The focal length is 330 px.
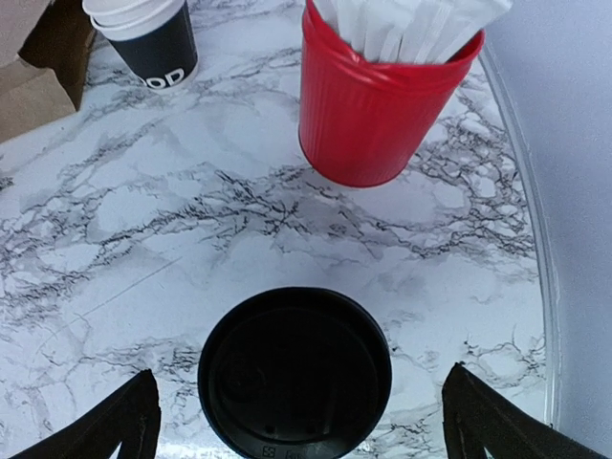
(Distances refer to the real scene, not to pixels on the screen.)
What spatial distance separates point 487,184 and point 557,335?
169 millimetres

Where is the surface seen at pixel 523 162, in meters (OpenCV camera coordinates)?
(0.243, -0.070, 0.294)

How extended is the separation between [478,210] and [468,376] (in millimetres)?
233

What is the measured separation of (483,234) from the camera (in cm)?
26.9

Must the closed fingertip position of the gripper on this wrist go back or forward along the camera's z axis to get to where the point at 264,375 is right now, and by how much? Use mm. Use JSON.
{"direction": "forward", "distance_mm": 34}

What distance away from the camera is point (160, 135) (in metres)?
0.291

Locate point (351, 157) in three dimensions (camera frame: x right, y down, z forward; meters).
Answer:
(0.038, -0.050, 0.232)

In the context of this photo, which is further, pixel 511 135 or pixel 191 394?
pixel 511 135

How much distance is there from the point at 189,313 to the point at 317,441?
162mm

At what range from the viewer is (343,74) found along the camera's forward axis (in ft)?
0.500

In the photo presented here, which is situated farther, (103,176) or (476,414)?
(103,176)

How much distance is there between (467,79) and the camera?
0.316 meters

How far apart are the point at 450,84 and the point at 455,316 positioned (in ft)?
0.616

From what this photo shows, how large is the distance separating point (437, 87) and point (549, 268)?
9.44 inches

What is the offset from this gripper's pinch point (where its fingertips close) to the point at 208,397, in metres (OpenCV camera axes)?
(-0.041, 0.025, 0.037)

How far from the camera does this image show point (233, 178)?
280 millimetres

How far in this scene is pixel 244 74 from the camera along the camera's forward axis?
311 millimetres

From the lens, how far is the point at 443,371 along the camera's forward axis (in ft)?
0.780

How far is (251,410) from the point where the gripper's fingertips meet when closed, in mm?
46

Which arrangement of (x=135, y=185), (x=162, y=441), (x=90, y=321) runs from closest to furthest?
(x=162, y=441) < (x=90, y=321) < (x=135, y=185)

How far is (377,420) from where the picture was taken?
12.3 cm

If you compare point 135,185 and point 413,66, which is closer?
point 413,66

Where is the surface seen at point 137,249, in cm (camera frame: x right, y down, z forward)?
(-13.9, 1.9, 26.2)

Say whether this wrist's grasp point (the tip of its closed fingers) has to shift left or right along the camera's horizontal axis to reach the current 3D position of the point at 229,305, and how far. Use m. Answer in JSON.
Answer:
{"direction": "left", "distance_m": 0.055}

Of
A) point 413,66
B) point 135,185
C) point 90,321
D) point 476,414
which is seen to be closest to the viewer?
point 476,414

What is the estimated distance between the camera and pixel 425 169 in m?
0.284

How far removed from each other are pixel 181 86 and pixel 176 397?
0.291 meters
